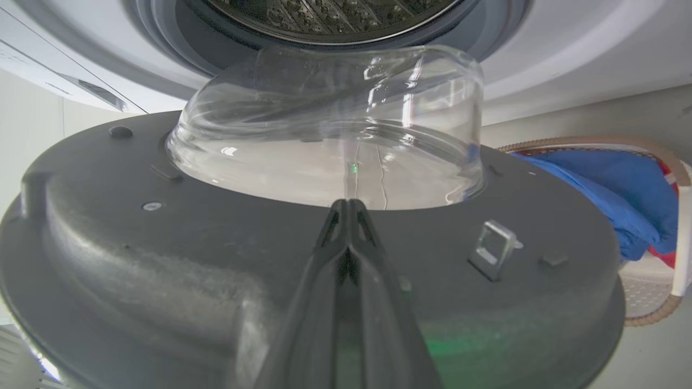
I'm wondering how far pixel (x=523, y=124) is from pixel (x=609, y=101). Use centimetres.
Just about 12.4 centimetres.
Distance of pixel (x=523, y=124) from the lens, in centimetres?
Roughly 49.3 centimetres.
For this image, determine the depth of pixel (x=321, y=39). Use centimetres.
It's about 45.5 centimetres away.
Range to pixel (x=521, y=129), in centimetres?
It's 49.6 centimetres away.
What distance separates pixel (x=609, y=101) from the camera, in centimetres?
Its depth is about 40.1 centimetres.
